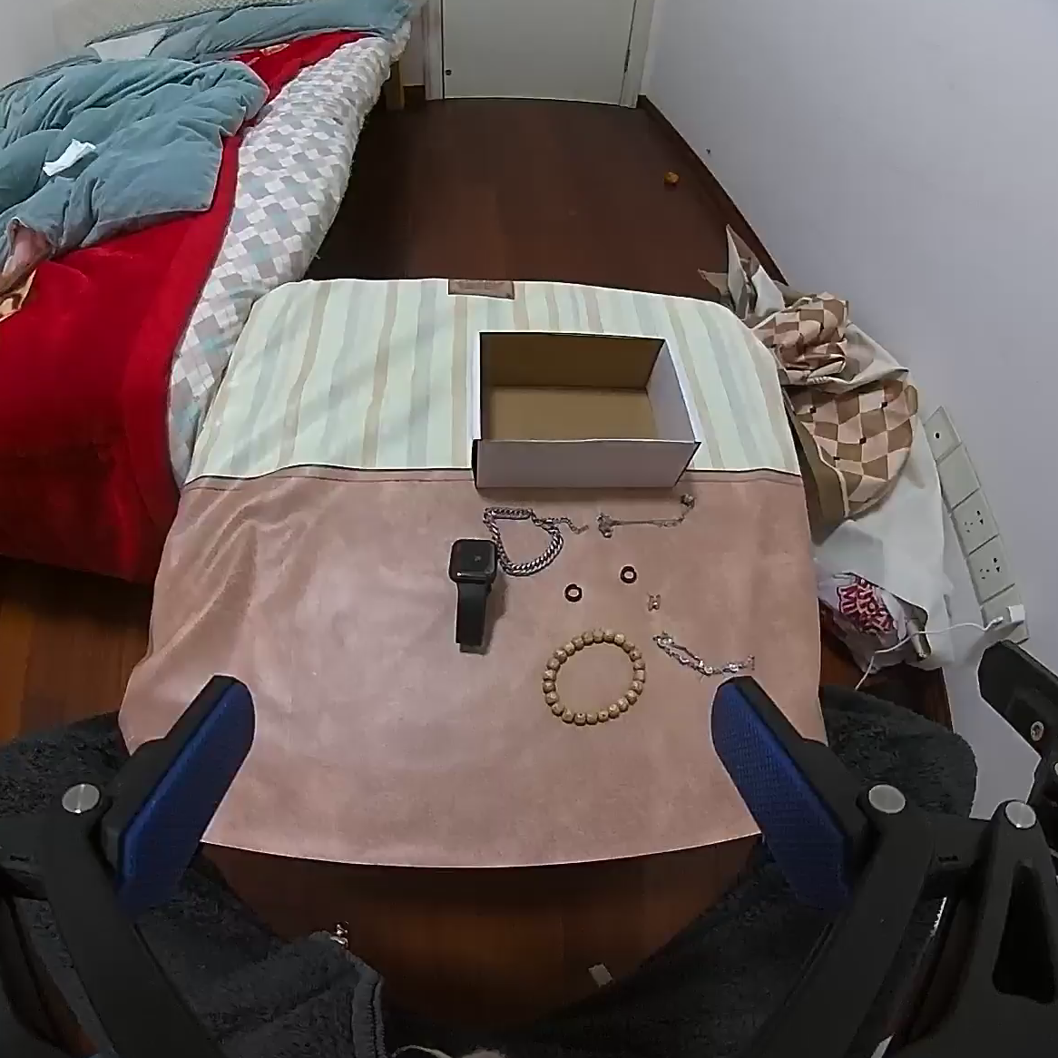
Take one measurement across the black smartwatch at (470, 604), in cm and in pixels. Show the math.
True size: about 8.5 cm
Edge pixels: (467, 653), (476, 539)
Size in the image = sqrt((476 - 467)^2 + (653 - 539)^2) = 114 px
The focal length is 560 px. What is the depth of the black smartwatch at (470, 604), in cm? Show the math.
Distance from the camera = focal length * true size / size in the image = 560 * 8.5 / 114 = 41.8 cm
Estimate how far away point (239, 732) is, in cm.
10.2
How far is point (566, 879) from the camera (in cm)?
69.2
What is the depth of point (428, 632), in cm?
42.2
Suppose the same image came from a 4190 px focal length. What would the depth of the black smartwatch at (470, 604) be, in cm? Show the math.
Distance from the camera = focal length * true size / size in the image = 4190 * 8.5 / 114 = 312.4 cm
